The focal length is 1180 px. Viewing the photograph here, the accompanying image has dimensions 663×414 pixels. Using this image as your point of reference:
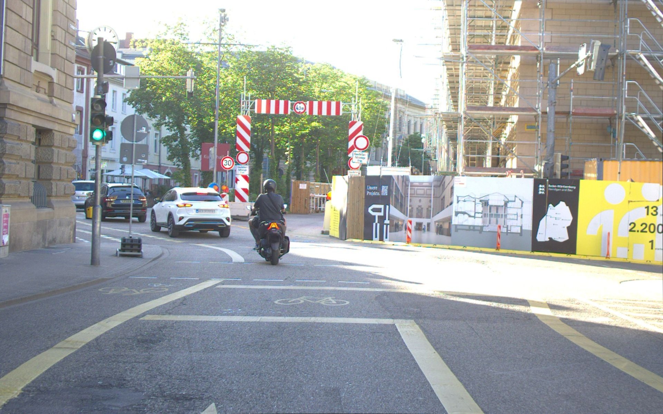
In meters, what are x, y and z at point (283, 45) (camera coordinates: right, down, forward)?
(-2.74, -9.31, 70.40)

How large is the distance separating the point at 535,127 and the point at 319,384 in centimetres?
3217

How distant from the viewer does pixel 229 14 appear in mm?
73550

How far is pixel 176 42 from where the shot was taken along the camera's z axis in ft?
244

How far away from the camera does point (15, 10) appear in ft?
76.0

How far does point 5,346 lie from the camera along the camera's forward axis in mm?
11345

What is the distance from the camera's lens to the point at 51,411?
8220 mm

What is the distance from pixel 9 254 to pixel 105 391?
13.9 metres

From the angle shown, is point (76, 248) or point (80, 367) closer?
point (80, 367)

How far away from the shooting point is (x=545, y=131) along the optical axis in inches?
1596

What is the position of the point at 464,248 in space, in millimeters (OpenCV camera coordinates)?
(3761, 1256, 32954)

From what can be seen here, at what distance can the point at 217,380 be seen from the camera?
9572 mm

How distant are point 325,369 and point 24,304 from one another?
6203 millimetres

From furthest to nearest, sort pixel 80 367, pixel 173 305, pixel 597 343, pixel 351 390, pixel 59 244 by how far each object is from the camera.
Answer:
1. pixel 59 244
2. pixel 173 305
3. pixel 597 343
4. pixel 80 367
5. pixel 351 390

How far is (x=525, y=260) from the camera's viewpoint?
29829mm

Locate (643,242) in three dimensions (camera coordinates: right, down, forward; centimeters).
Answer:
(804, 102, 3030)

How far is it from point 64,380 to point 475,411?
3306 millimetres

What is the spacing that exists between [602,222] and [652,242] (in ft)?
4.47

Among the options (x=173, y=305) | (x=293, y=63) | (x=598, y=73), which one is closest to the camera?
(x=173, y=305)

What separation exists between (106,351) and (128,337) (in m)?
1.04

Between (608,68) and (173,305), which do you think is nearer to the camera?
(173,305)

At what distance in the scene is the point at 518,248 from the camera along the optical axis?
105ft

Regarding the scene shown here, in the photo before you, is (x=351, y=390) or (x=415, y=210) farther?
(x=415, y=210)
